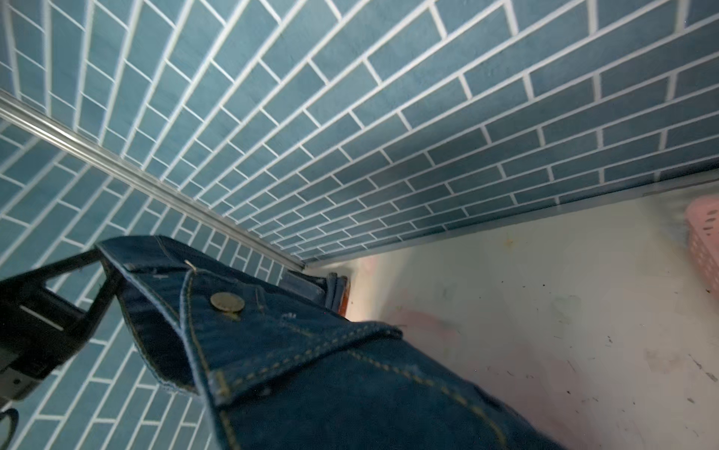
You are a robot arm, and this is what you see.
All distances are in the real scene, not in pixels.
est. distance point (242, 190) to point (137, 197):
266 mm
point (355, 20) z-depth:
295 mm
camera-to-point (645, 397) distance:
298 mm
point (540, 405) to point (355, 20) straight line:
526 mm
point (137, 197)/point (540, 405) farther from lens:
point (137, 197)
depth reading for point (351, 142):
444 mm
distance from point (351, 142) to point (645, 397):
508 mm
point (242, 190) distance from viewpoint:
626 mm
